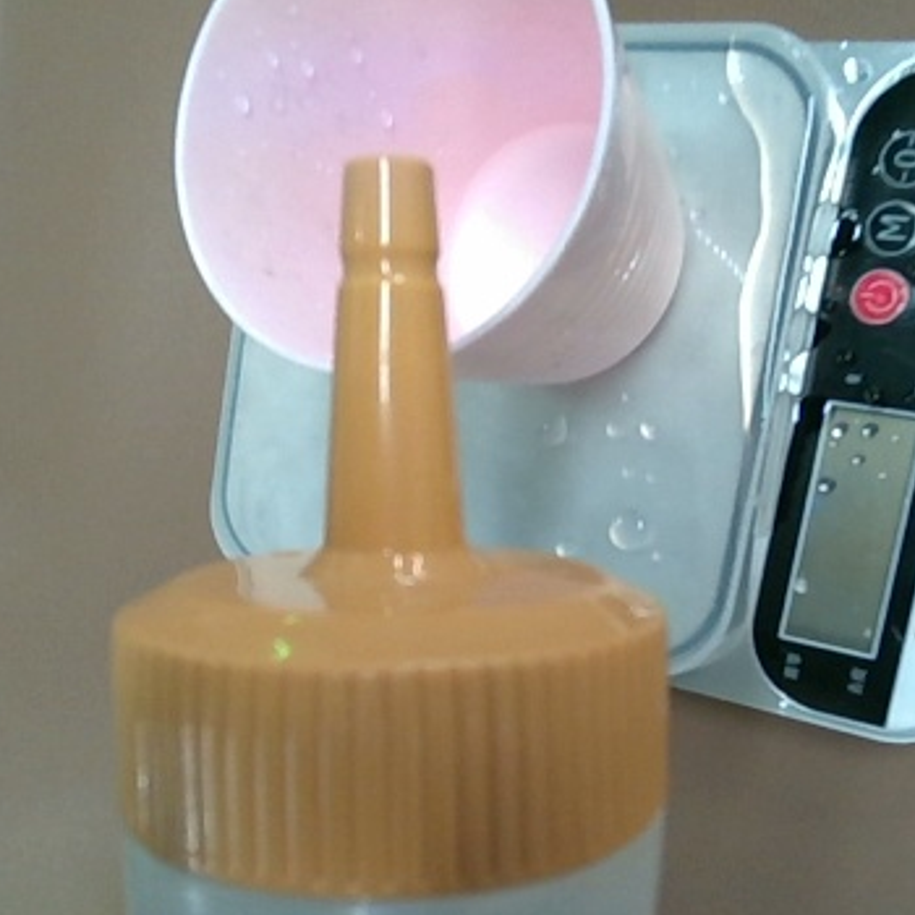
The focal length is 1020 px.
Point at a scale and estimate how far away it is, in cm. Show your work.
Pixel: (811, 453)
Edge pixels: (689, 689), (841, 43)
Size in the image = sqrt((841 - 689)^2 + (689 - 43)^2) = 664 px
Real size ≈ 14.7 cm
Depth = focal length * real size / size in the image = 1020 * 14.7 / 664 = 22.6 cm
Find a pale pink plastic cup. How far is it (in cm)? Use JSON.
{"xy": [458, 53], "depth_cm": 19.1}
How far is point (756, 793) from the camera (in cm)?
25.8
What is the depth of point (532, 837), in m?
0.078
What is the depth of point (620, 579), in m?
0.230
